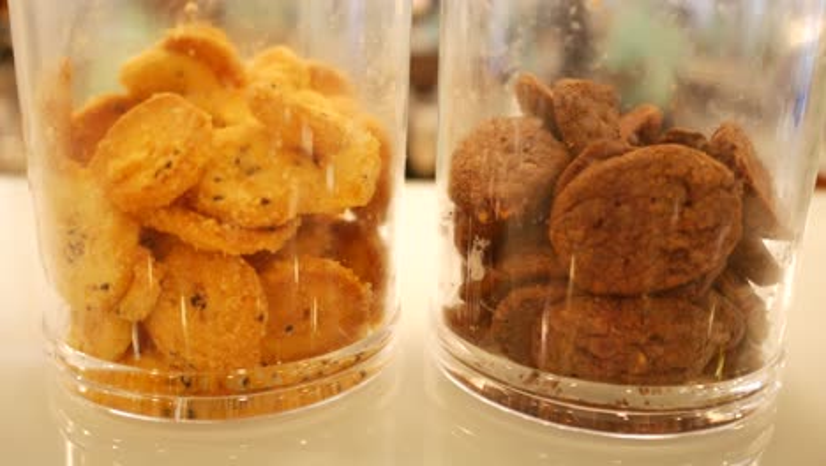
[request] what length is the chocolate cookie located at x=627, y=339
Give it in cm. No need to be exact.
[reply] Around 6 centimeters
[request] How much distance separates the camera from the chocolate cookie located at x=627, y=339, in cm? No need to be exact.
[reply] Around 40 centimeters
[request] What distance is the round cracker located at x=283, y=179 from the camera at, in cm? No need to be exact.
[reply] Around 41 centimeters
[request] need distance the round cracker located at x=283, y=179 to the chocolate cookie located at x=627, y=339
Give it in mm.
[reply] Around 115 millimeters
